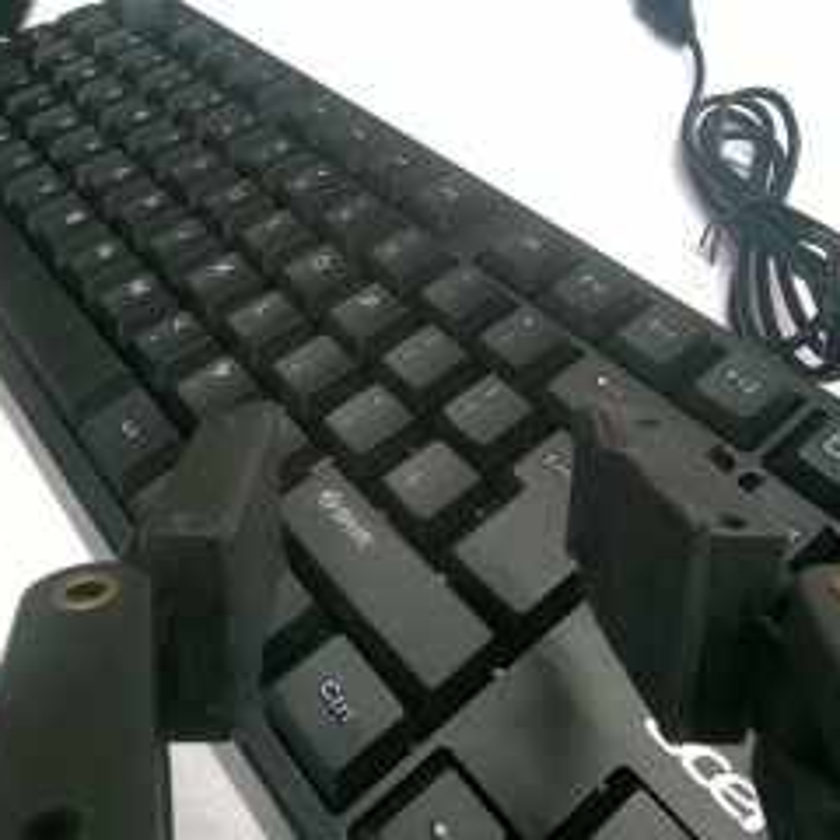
Once the image is turned upside down by a half-turn rotation, is the Shift key seen at (400, 610) on the right or left of the space bar?
left
If paint floods the photo upward from the bottom, does the space bar stay clear of it longer than the Shift key seen at (400, 610)?
yes
Would shoving the space bar rightward bring it closer to the middle of the picture?
yes
If this photo were flipped upside down, would the space bar appear below the Shift key seen at (400, 610)?
yes
